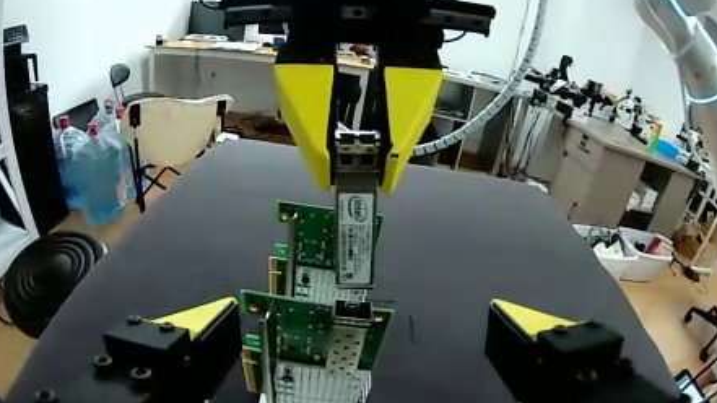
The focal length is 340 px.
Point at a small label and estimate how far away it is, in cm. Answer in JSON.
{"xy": [355, 254], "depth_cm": 13.1}
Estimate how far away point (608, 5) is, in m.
2.29
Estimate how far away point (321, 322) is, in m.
0.14
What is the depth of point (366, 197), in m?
0.13
